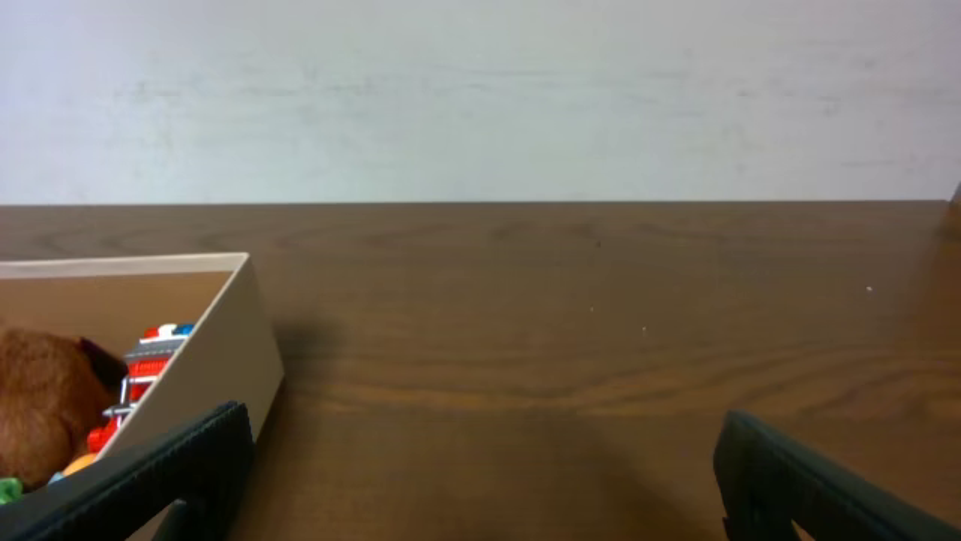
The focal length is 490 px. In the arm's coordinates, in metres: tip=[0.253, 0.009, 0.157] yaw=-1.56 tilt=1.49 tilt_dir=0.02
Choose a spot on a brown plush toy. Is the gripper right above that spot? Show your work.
Brown plush toy: pixel (62, 376)
Spot straight below the gripper: below the picture
Offset right in the picture ≈ -0.235 m
Offset up in the picture ≈ 0.133 m
Picture right, in the arm's axes = (cos(yaw), sin(yaw)) = (cos(-1.56), sin(-1.56)) = (0.011, -1.000)
Picture up, in the arm's axes = (-sin(yaw), cos(yaw)) = (1.000, 0.011)
Move = offset right × picture right + offset up × picture up = -0.235 × (0.011, -1.000) + 0.133 × (1.000, 0.011) = (0.130, 0.236) m
New position = tip + move = (0.253, 0.009) + (0.130, 0.236) = (0.383, 0.245) m
Length of the move = √(0.130² + 0.236²) = 0.269 m
Lined up (within 0.02 m)? 0.269 ≥ 0.02, so no
